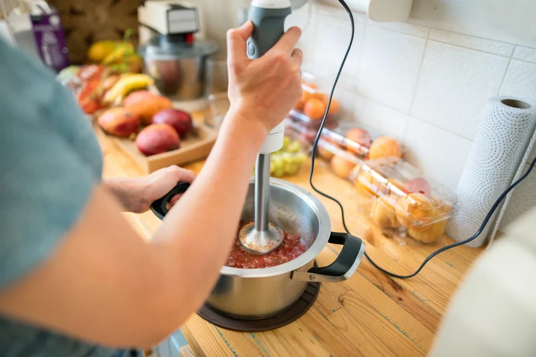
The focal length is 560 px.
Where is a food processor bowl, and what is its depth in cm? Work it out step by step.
Location: (177, 68)
Endpoints: (140, 55), (204, 76)
Apparent span = √((204 - 140)² + (76 - 55)²) = 67 px
Actual span ≈ 18.4 cm
Depth = focal length × actual span / apparent span = 560 × 18.4 / 67 = 153.8 cm
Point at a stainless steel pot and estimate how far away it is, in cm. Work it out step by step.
Location: (292, 273)
Endpoints: (217, 309), (329, 219)
Apparent span = √((329 - 217)² + (309 - 219)²) = 144 px
Actual span ≈ 23.1 cm
Depth = focal length × actual span / apparent span = 560 × 23.1 / 144 = 89.8 cm
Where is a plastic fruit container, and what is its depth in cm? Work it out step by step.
Location: (403, 200)
Endpoints: (354, 171), (446, 225)
Apparent span = √((446 - 354)² + (225 - 171)²) = 107 px
Actual span ≈ 20.7 cm
Depth = focal length × actual span / apparent span = 560 × 20.7 / 107 = 108.3 cm
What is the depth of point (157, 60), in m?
1.477
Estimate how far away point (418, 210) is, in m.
1.050
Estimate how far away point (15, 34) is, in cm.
148.5
